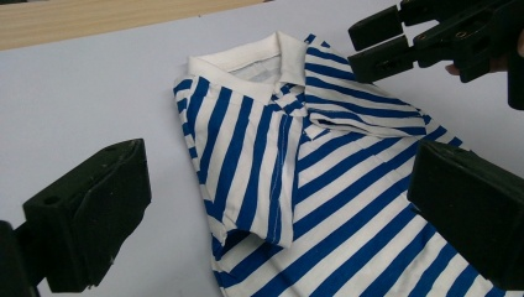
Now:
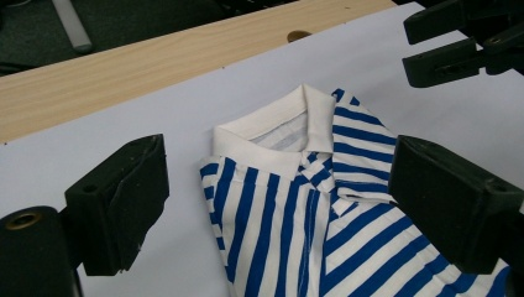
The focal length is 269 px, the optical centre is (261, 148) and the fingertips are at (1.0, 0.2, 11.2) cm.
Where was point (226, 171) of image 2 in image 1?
[200, 87]
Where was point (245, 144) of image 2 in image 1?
[220, 72]
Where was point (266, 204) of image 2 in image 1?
[239, 119]
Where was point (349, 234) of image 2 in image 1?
[321, 155]
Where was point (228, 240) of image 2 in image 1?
[200, 148]
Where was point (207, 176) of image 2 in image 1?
[180, 91]
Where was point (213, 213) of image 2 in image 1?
[185, 123]
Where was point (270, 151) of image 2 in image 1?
[244, 81]
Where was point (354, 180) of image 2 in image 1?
[325, 108]
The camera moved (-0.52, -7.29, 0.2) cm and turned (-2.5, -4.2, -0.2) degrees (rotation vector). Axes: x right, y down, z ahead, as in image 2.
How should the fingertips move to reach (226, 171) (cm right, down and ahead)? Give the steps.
Same point in image 1: (200, 87)
Lens distortion: small
Without the rotation = (200, 87) rotated by (2.5, 4.2, 0.2) degrees = (220, 75)
Disparity in y = 75 - 171 = -96 px
Pixels from centre = 75 - 148 = -73 px
Depth = (focal length × move down - pixels from centre × move ahead) / disparity = (269 × (-7.29) - (-73) × 0.2) / (-96) = (-1961.01 - (-14.6)) / (-96) = -1946.41 / (-96) = 20.3 cm
Right of the camera = (x - centre x) × depth / focal length = (226 - 261) × 20.3 / 269 = -2.6 cm
Down from the camera = (y - centre y) × depth / focal length = (171 - 148) × 20.3 / 269 = 1.7 cm
From the fingertips = (right, down, depth) - fingertips = (-2.6, 1.7, 20.3) - (1.0, 0.2, 11.2) = (-3.6, 1.5, 9.1) cm
Would the fingertips close on that exact spot? no
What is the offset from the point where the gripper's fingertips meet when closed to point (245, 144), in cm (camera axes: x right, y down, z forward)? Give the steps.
Same point in image 1: (220, 72)
Lens distortion: small
Without the rotation = (220, 72) rotated by (2.5, 4.2, 0.2) degrees = (240, 60)
Disparity in y = 60 - 144 = -84 px
Pixels from centre = 60 - 148 = -88 px
Depth = (focal length × move down - pixels from centre × move ahead) / disparity = (269 × (-7.29) - (-88) × 0.2) / (-84) = (-1961.01 - (-17.6)) / (-84) = -1943.41 / (-84) = 23.1 cm
Right of the camera = (x - centre x) × depth / focal length = (245 - 261) × 23.1 / 269 = -1.4 cm
Down from the camera = (y - centre y) × depth / focal length = (144 - 148) × 23.1 / 269 = -0.3 cm
From the fingertips = (right, down, depth) - fingertips = (-1.4, -0.3, 23.1) - (1.0, 0.2, 11.2) = (-2.4, -0.5, 11.9) cm
Would the fingertips close on that exact spot? no
